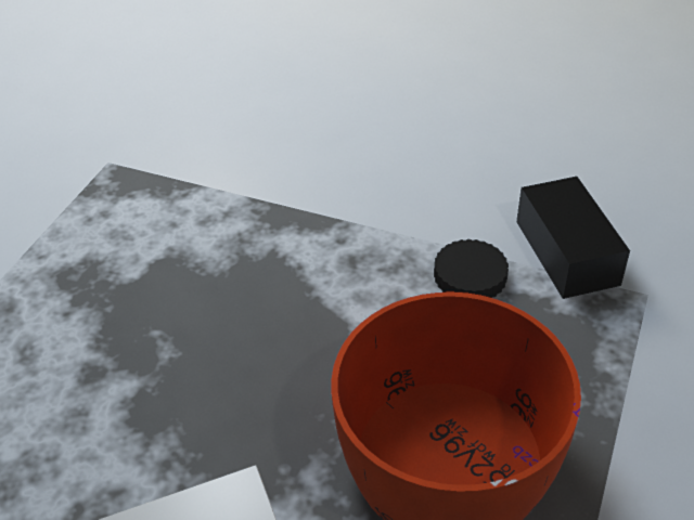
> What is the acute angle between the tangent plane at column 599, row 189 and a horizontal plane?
0°
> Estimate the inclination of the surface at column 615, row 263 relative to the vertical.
0°
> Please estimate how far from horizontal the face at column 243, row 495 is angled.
0°
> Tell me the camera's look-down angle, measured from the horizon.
45°
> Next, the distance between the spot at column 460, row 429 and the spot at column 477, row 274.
13 centimeters
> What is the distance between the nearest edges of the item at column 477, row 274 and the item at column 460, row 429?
7 centimeters
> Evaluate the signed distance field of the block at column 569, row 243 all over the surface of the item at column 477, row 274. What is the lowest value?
3 centimeters
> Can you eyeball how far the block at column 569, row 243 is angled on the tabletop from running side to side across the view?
75°
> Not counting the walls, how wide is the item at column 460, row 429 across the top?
13 centimeters
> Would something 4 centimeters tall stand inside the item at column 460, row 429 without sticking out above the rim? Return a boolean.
True
